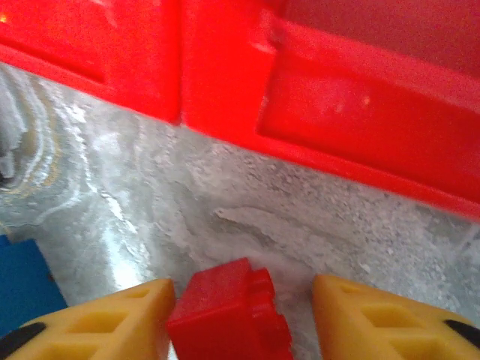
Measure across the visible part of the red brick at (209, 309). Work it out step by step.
Actual size ≈ 2.5 cm
Edge pixels: (174, 309), (275, 309)
Apparent size = 275 − 174 = 101 px
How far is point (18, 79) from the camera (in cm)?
9.7
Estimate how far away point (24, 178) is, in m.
0.100
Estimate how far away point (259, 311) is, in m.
0.068
